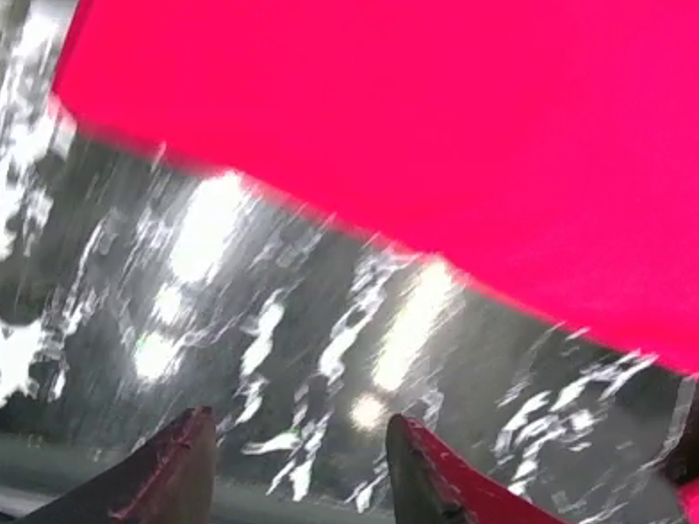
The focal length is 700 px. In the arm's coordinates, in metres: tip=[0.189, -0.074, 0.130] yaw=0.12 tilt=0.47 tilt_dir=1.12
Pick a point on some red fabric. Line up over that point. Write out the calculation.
Red fabric: pixel (612, 106)
Where the gripper would land: (216, 242)
Gap right in the picture ≈ 0.155 m
Gap up in the picture ≈ 0.047 m
Picture right, in the arm's axes = (cos(yaw), sin(yaw)) = (cos(0.12), sin(0.12)) = (0.993, 0.120)
Picture up, in the arm's axes = (-sin(yaw), cos(yaw)) = (-0.120, 0.993)
Move = gap right × picture right + gap up × picture up = 0.155 × (0.993, 0.120) + 0.047 × (-0.120, 0.993) = (0.148, 0.065) m
Target = tip + move = (0.189, -0.074) + (0.148, 0.065) = (0.337, -0.009) m
Distance to move = √(0.148² + 0.065²) = 0.162 m
Lined up to begin with (within 0.02 m)? 0.162 ≥ 0.02, so no
